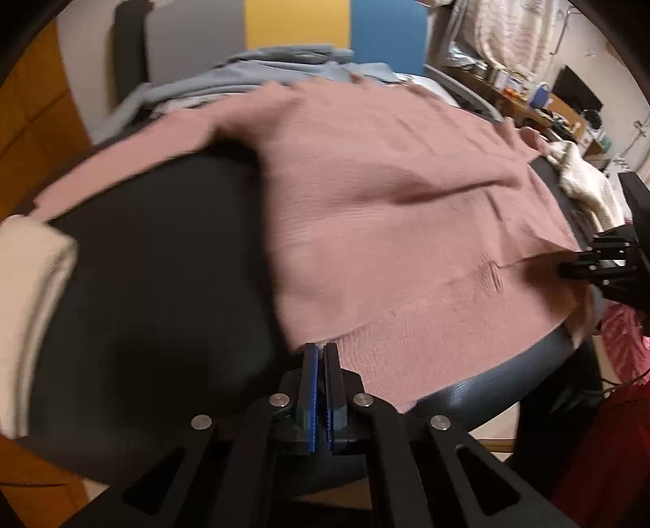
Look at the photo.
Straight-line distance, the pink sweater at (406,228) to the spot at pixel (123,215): 0.298 metres.
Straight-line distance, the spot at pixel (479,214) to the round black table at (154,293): 0.309 metres.
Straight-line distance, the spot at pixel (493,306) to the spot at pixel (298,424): 0.189 metres.
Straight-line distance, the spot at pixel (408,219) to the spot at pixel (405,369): 0.118 metres.
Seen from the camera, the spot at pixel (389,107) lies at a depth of 0.328 metres.
